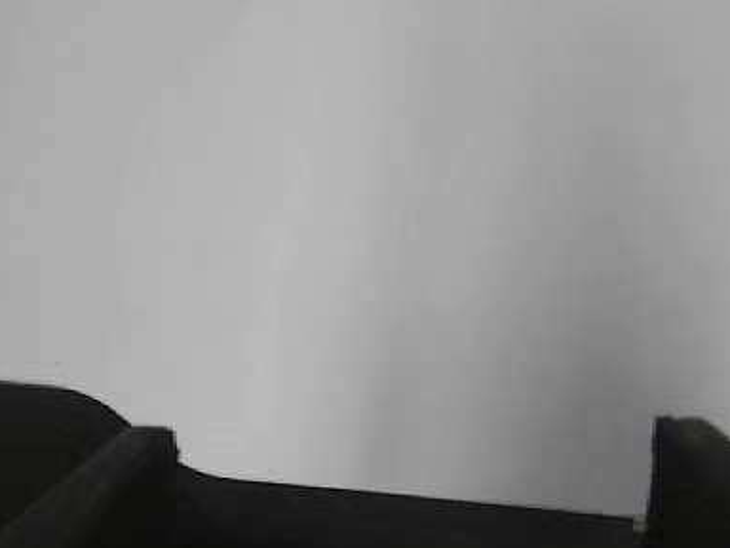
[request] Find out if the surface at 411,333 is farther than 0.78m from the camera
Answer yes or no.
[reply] No
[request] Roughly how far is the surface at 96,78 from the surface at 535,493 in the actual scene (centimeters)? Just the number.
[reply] 21.2
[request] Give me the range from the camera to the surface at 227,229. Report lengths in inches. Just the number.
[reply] 12.9
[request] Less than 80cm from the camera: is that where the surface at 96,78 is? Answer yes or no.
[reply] Yes
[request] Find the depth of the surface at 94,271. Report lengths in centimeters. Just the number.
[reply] 32.8
